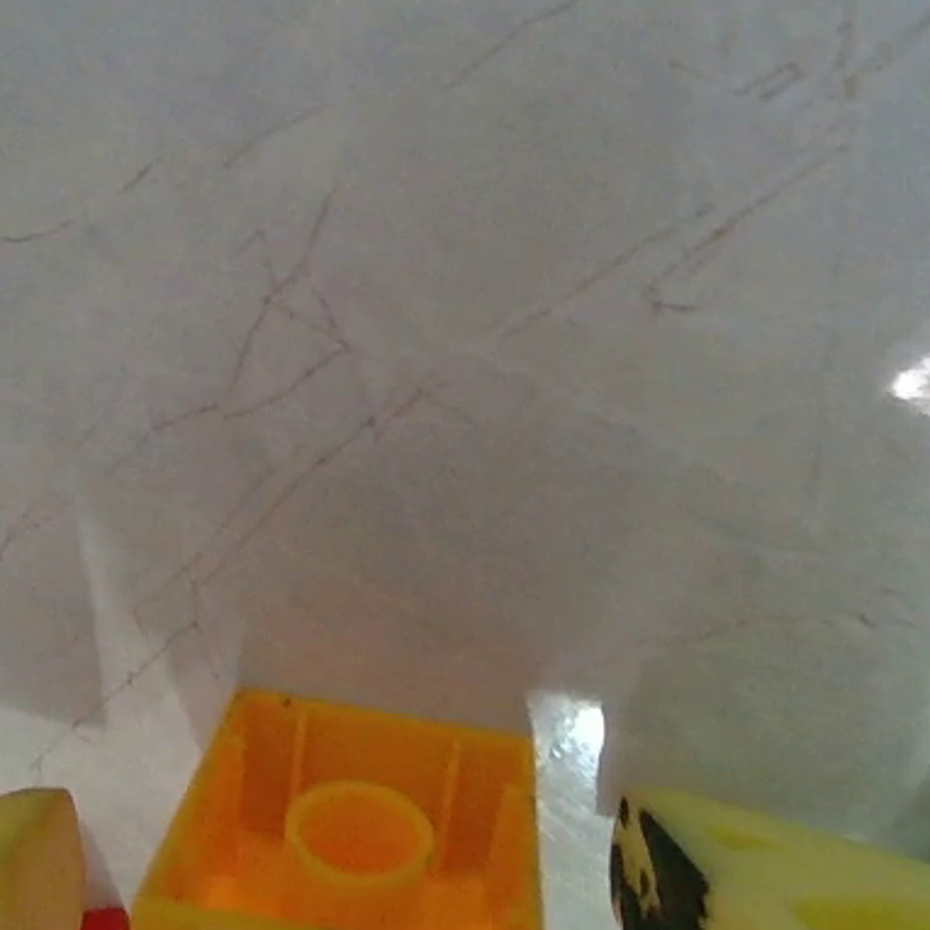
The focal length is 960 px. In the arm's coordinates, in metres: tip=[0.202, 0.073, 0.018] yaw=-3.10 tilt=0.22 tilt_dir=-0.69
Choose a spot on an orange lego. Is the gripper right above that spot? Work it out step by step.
Orange lego: pixel (337, 906)
Where the gripper would land: (344, 838)
Error right in the image: about 0.001 m
Error up in the image: about 0.003 m
Image right, in the arm's axes = (cos(yaw), sin(yaw)) = (cos(-3.10), sin(-3.10)) = (-0.999, -0.042)
Image up, in the arm's axes = (-sin(yaw), cos(yaw)) = (0.042, -0.999)
Move = error right * image right + error up * image up = 0.001 * (-0.999, -0.042) + 0.003 * (0.042, -0.999) = (-0.001, -0.003) m
New position = tip + move = (0.202, 0.073) + (-0.001, -0.003) = (0.201, 0.070) m
Distance to move = sqrt((-0.001)^2 + (-0.003)^2) = 0.003 m
Lined up (within 0.02 m)? 0.003 < 0.02, so yes
